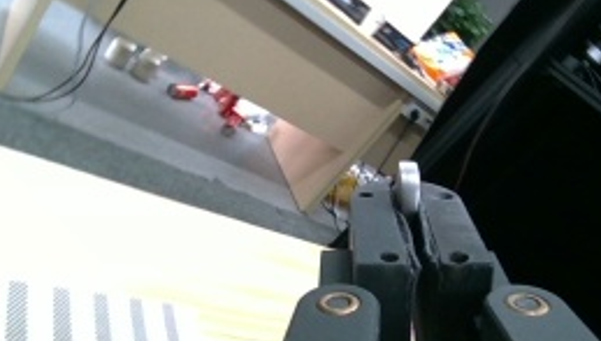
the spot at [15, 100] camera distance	5.2 feet.
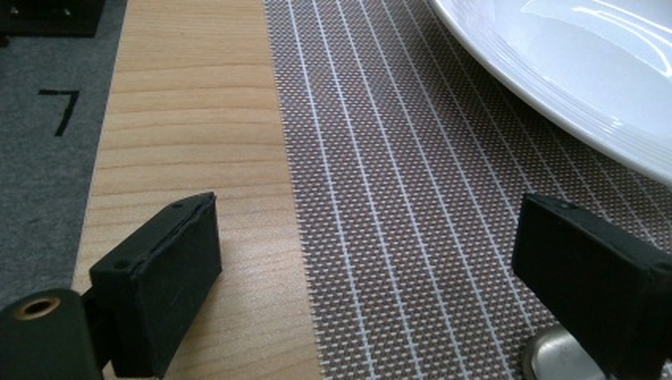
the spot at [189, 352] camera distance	0.3 feet.
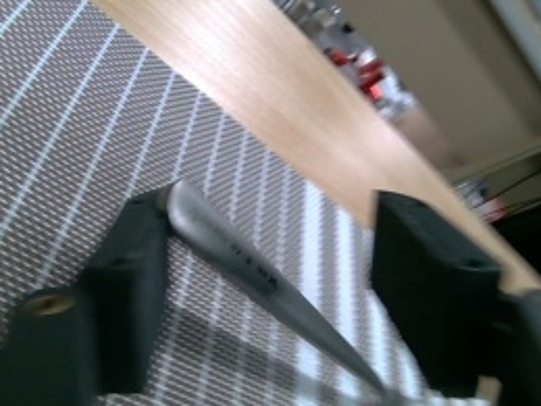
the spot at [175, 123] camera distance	0.5 feet.
